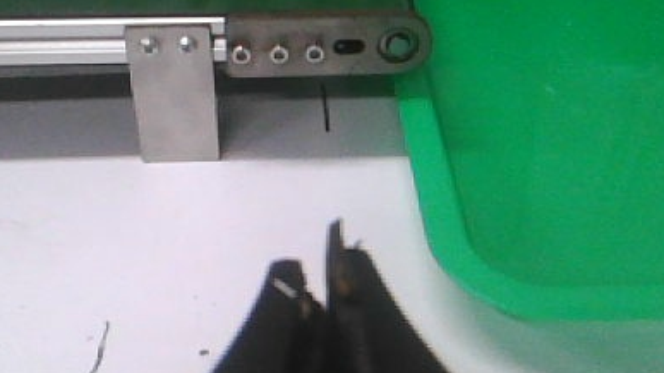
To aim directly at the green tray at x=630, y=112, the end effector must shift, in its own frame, down.
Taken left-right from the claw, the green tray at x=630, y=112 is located 14.6 cm to the right.
